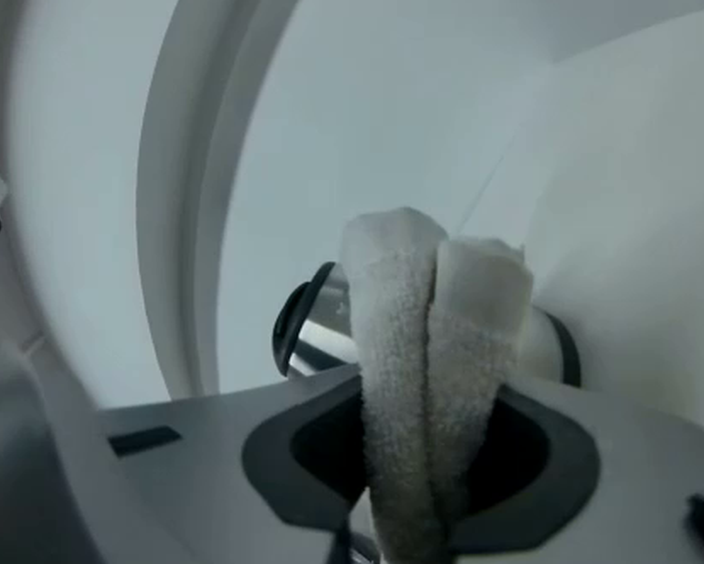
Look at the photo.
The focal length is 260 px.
Question: How far from the camera would you say point (426, 303) is?
Answer: The depth of point (426, 303) is 3.2 in.

Question: Give me the range from the camera to point (630, 136).
Answer: Point (630, 136) appears at a camera distance of 5.0 in.

Question: Tell me the distance from the viewpoint to point (362, 36).
Answer: From where the picture was taken, point (362, 36) is about 14.6 in away.

